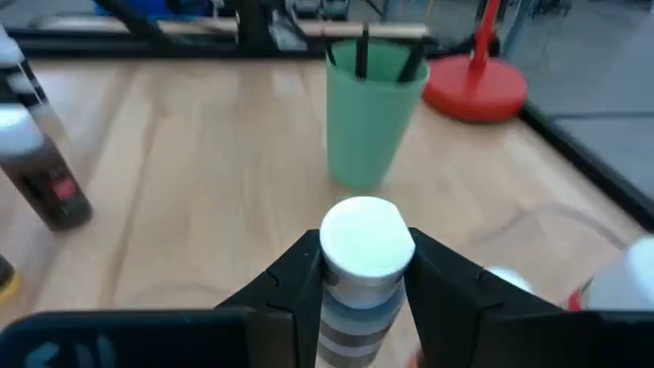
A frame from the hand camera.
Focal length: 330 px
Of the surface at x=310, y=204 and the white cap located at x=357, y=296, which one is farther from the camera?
The surface at x=310, y=204.
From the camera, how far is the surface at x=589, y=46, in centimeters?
323.5cm.
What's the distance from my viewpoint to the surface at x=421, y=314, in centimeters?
8.5cm.
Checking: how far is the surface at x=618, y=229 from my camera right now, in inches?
12.9in.
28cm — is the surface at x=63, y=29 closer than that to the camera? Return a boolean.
False
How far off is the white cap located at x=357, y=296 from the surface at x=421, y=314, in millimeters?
17mm.
